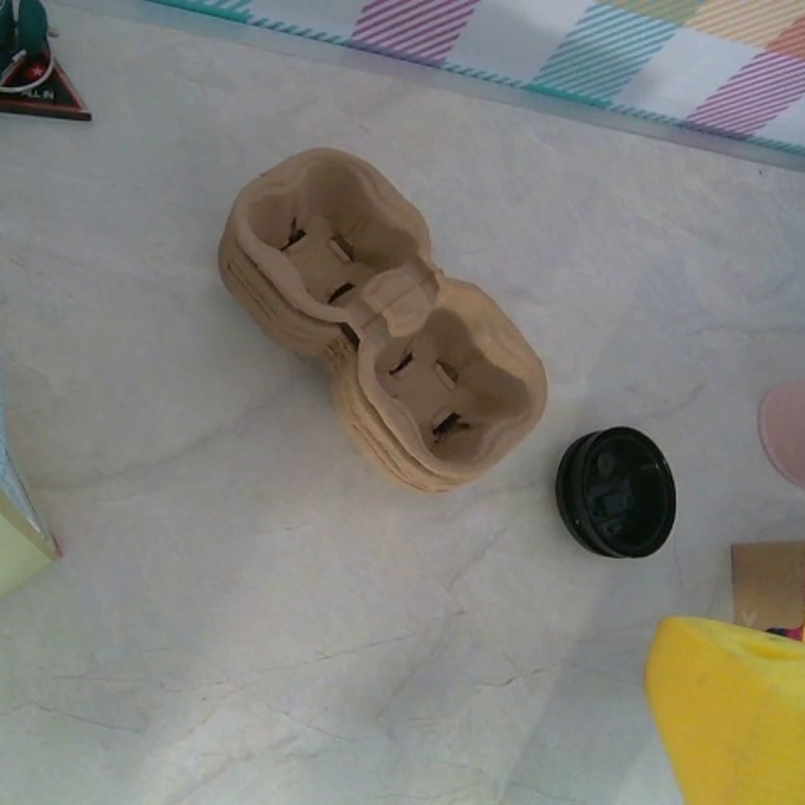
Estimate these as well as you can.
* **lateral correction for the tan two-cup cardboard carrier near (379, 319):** right
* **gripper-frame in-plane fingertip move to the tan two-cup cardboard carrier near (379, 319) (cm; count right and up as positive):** 3.8, -4.6
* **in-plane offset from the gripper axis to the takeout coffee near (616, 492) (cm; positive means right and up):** 21.8, -18.9
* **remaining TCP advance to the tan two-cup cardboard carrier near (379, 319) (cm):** 28.3
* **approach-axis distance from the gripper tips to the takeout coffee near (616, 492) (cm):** 32.4
